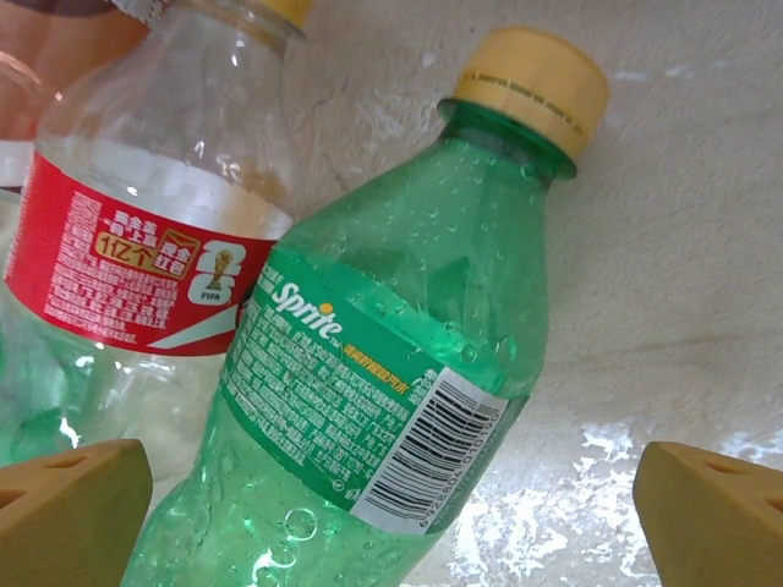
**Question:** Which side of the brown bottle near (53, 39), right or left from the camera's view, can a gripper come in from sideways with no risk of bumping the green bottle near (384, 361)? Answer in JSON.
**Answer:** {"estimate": "left"}

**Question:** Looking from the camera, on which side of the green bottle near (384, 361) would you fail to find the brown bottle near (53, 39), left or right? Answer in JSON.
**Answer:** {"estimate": "right"}

